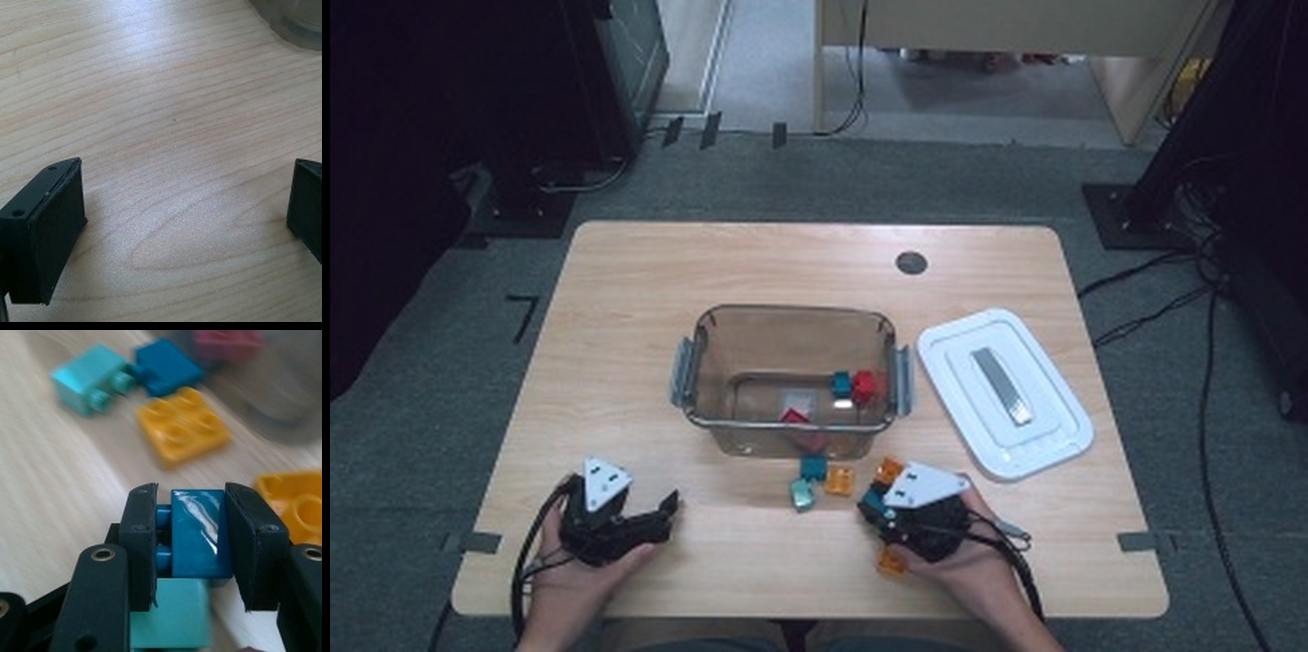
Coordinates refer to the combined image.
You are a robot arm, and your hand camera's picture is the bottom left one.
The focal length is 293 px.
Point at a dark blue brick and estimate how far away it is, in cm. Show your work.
Pixel: (201, 531)
Edge pixels: (173, 535), (227, 534)
Span in the image = √((227 − 173)² + (535 − 534)²) = 54 px
Real span ≈ 1.5 cm
Distance = focal length × real span / span in the image = 293 × 1.5 / 54 = 8.1 cm
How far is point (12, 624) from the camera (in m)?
0.049
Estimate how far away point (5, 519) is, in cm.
11.2
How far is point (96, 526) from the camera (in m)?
0.112
